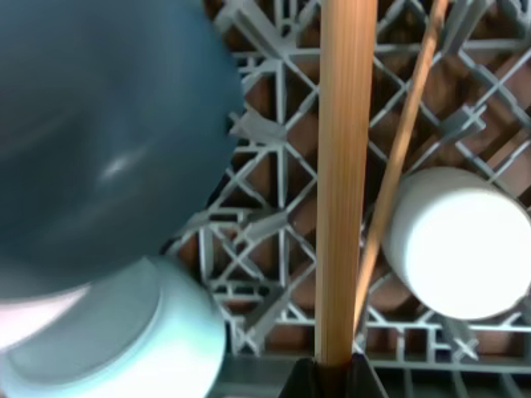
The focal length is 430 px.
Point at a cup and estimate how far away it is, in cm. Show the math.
Position in the image: (462, 244)
Opposite edges: (394, 202), (526, 290)
Apparent size = sqrt((526 - 394)^2 + (290 - 202)^2) = 159 px
Physical size ≈ 7.1 cm
Depth = focal length * physical size / apparent size = 430 * 7.1 / 159 = 19.2 cm
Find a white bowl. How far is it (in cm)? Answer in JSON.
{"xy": [108, 378], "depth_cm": 20.5}
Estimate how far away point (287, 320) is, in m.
0.30
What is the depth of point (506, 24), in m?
0.26
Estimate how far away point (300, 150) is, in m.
0.29
